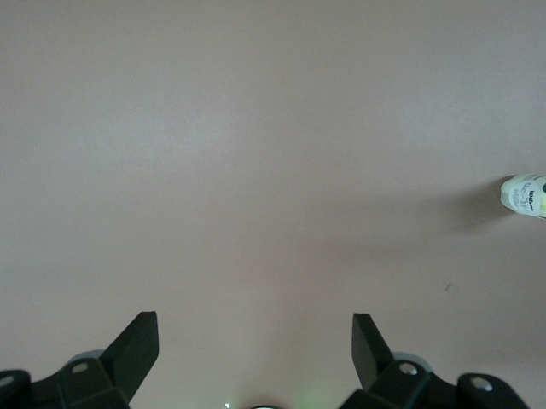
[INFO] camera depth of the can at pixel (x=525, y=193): 0.556m
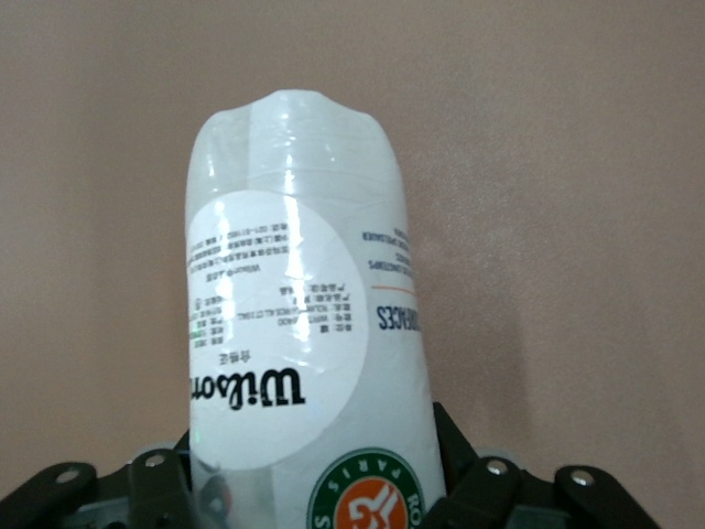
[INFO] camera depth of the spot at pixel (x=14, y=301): 0.215m
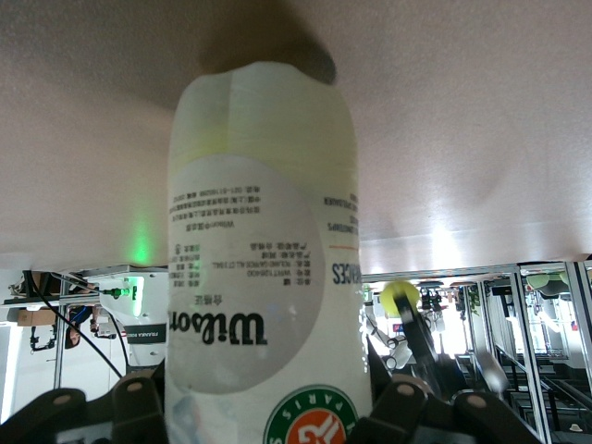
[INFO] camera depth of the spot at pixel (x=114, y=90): 0.141m
